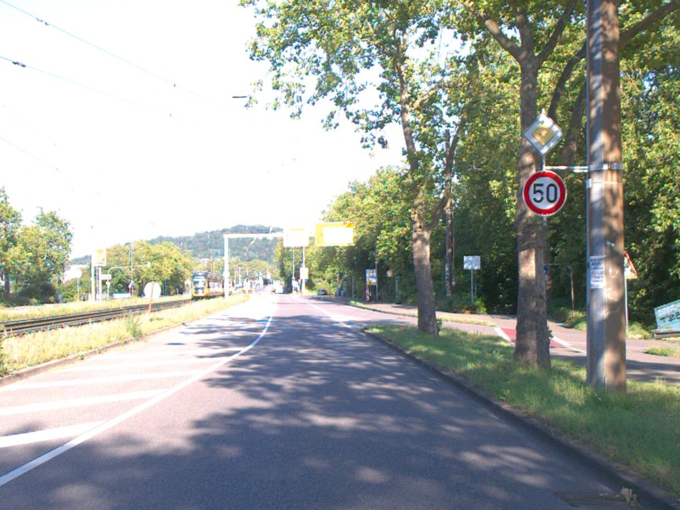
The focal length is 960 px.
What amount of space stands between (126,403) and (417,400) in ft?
13.3

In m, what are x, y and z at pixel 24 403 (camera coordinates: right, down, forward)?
(-4.23, 1.90, 12.80)

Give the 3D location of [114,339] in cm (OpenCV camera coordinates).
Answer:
(-590, 209, 2505)

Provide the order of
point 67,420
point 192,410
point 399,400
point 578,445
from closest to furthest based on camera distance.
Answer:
point 578,445 → point 67,420 → point 192,410 → point 399,400

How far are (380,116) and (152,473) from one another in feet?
74.8

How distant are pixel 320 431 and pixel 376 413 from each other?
1.79 metres

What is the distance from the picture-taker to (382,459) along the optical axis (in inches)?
349

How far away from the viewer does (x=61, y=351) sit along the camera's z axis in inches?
763

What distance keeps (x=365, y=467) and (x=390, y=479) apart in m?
0.52

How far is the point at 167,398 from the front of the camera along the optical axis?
44.4 ft

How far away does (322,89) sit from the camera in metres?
25.0

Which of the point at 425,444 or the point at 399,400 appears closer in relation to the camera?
the point at 425,444

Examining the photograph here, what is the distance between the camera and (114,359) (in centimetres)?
2085

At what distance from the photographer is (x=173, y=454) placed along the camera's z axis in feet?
29.2

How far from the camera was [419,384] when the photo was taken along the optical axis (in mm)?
15996

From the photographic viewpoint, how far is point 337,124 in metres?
26.5

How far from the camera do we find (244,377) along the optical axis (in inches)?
663

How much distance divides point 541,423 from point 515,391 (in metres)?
2.17

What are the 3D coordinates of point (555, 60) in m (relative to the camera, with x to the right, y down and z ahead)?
(3.81, -3.28, 17.23)

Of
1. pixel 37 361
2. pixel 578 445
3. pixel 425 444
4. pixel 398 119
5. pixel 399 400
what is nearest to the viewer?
pixel 578 445

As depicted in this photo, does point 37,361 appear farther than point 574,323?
No

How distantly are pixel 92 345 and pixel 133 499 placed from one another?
15.3 m

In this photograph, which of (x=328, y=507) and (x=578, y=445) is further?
(x=578, y=445)
